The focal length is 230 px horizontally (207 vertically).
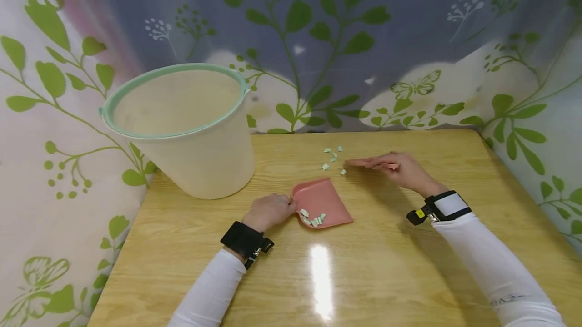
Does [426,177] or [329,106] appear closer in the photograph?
[426,177]

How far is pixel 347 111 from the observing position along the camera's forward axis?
0.666 meters

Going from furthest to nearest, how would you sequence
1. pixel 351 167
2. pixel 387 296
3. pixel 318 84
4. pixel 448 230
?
1. pixel 351 167
2. pixel 318 84
3. pixel 387 296
4. pixel 448 230

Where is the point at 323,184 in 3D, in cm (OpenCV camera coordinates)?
(8.6, 6.1, 61.2)

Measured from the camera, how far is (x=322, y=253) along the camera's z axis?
49.9 centimetres

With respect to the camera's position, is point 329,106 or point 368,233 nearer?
point 368,233

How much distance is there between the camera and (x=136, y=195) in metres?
0.579

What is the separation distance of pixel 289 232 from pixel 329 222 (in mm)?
98

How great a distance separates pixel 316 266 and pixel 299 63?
50.6cm

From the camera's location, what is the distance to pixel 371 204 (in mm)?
578

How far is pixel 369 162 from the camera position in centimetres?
52.6

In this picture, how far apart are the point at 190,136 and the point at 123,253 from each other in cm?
39.1

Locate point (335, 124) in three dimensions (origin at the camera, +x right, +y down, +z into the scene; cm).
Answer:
(13.9, -13.6, 70.9)

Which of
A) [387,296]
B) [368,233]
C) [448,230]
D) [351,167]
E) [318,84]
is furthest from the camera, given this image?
[351,167]

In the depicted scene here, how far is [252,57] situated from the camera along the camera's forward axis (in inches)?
20.53

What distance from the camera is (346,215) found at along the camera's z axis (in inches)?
21.84

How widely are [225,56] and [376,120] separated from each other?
46.6cm

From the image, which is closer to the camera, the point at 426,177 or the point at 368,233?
the point at 426,177

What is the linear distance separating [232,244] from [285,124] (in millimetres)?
436

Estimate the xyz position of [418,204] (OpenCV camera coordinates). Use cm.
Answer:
(31.9, 11.3, 57.5)

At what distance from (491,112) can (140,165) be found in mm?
986

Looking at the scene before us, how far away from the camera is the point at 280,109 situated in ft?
2.175

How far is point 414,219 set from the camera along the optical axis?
1.553ft
